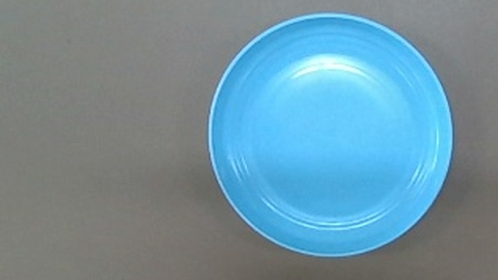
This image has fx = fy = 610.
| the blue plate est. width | 20cm |
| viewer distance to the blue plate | 51cm |
